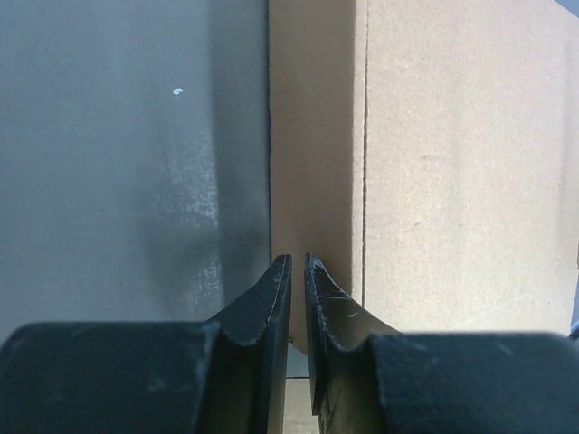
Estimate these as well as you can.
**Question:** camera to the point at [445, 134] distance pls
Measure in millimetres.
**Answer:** approximately 156 mm

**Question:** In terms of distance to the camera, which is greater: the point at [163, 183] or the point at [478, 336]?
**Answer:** the point at [163, 183]

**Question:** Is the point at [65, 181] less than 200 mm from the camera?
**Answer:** yes

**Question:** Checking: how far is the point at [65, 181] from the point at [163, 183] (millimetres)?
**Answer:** approximately 35 mm

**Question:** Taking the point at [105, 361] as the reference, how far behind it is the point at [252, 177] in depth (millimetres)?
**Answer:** approximately 141 mm

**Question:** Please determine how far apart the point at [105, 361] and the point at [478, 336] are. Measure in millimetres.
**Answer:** approximately 35 mm

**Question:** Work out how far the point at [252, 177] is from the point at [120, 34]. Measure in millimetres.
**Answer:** approximately 79 mm

